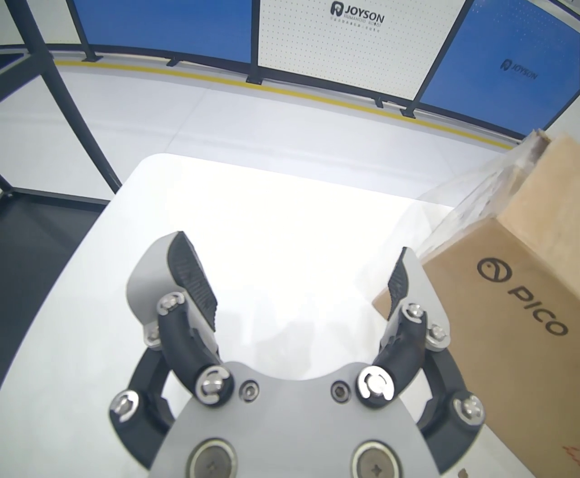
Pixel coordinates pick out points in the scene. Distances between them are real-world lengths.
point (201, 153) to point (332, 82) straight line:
4.7ft
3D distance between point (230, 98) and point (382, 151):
4.1ft
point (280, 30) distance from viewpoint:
5.3ft
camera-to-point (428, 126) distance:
6.6ft
